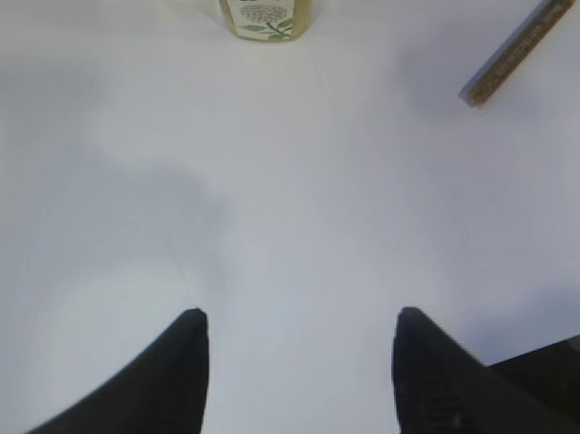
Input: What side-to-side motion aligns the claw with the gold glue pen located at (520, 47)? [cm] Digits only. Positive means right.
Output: 15.1
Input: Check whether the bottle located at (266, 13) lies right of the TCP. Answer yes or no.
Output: no
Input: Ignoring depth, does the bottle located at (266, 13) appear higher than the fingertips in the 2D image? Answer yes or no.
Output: yes
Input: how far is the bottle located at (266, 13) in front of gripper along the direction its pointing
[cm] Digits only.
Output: 21.4
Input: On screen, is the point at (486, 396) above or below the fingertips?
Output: below
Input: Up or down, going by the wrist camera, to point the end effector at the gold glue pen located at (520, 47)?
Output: up
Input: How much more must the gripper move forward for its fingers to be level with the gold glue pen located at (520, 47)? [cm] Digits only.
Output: 25.2
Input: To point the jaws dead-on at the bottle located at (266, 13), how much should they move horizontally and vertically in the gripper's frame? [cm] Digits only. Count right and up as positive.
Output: -1.9, 8.1
